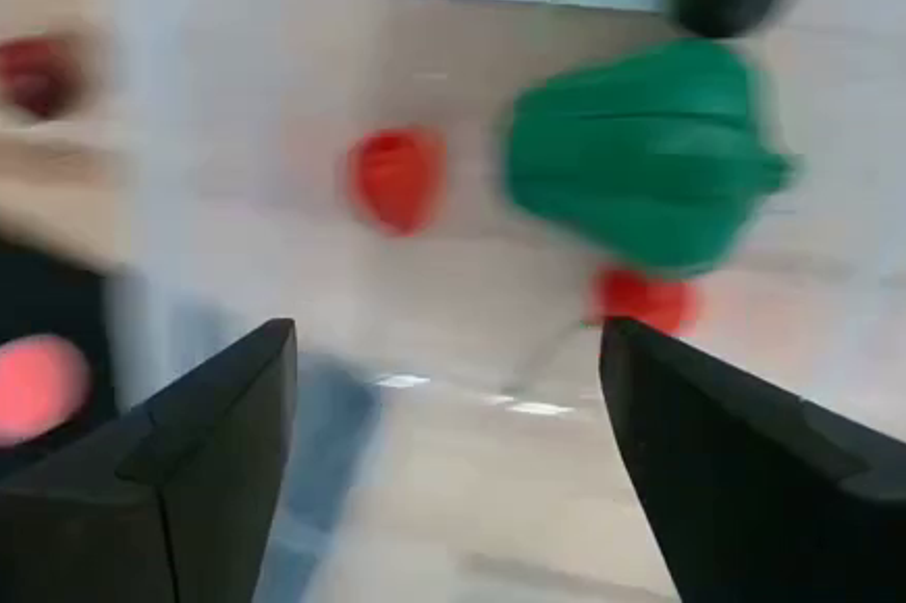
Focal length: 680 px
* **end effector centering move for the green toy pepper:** Right: 0.04 meters, then up: 0.02 meters
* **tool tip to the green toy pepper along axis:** 0.03 meters
